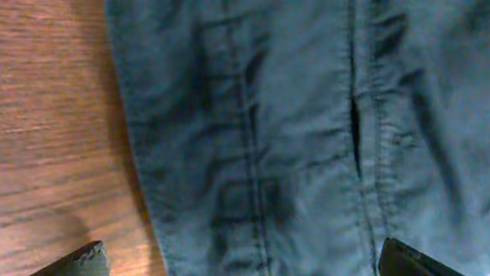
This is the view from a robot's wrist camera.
Looking at this photo, what's the depth of the garment at (323,112)?
A. 0.249 metres
B. 0.046 metres
C. 0.142 metres
D. 0.081 metres
C. 0.142 metres

Teleop check: in the wrist view, should I jog up or down to line up with the garment at (323,112), and how far?
A. down: 0.029 metres
B. up: 0.029 metres
B. up: 0.029 metres

how far left-right is the garment at (323,112) relative to the hand
A. right: 0.040 metres
B. left: 0.040 metres
A. right: 0.040 metres

